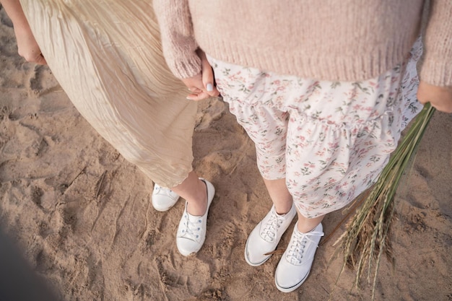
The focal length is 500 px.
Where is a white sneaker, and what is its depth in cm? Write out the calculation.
Pixel: (193, 227)
Edge pixels: (183, 255), (210, 182)
Span in pixels = sqrt((210 - 183)^2 + (255 - 182)^2) = 78 px
True span ≈ 23.0 cm
Distance from the camera = focal length * true span / span in pixels = 500 * 23.0 / 78 = 147.4 cm
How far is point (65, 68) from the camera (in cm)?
101.3
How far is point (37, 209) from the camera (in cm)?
165.3
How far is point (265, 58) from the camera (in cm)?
83.9
